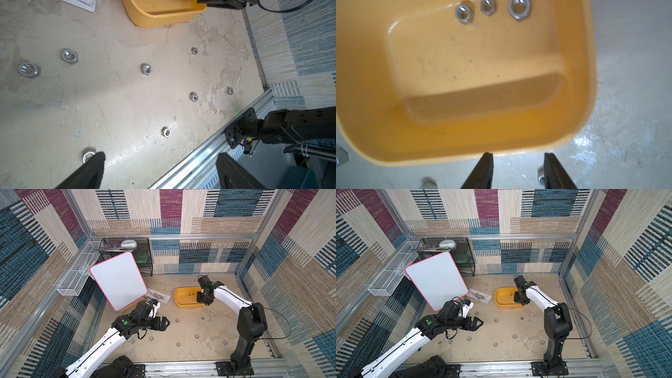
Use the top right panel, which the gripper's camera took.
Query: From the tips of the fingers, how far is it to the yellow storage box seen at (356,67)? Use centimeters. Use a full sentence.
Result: The yellow storage box seen at (356,67) sits 20.1 cm from the gripper's fingertips.
